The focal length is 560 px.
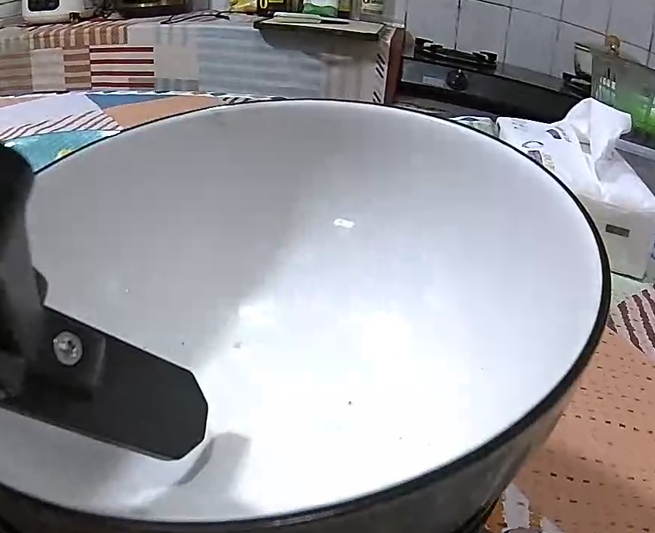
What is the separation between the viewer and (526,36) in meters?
1.54

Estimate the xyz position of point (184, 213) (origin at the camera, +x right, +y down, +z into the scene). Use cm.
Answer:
(-3.5, -1.4, 13.9)

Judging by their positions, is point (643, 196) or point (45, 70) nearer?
point (643, 196)

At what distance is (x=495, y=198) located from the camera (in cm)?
11.5

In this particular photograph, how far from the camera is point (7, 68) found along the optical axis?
4.444ft

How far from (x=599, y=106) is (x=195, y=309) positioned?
1.074ft

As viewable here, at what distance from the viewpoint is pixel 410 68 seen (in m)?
1.34

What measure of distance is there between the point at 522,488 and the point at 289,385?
9.4cm

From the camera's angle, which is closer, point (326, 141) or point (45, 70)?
point (326, 141)

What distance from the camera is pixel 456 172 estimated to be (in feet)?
0.40

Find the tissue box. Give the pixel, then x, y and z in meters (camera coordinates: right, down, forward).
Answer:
[596,182], at (0.160, -0.055, 0.308)

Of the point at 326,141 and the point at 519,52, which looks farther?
the point at 519,52

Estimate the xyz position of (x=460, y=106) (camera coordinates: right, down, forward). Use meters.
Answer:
(0.324, -0.391, 1.308)

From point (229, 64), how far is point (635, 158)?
42.13 inches

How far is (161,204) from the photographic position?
137 mm

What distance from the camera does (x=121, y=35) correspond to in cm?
128.7

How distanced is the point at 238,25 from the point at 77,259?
4.223 ft

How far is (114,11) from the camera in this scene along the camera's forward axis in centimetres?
155.6

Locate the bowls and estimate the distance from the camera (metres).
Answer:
(315,304), 0.142 metres
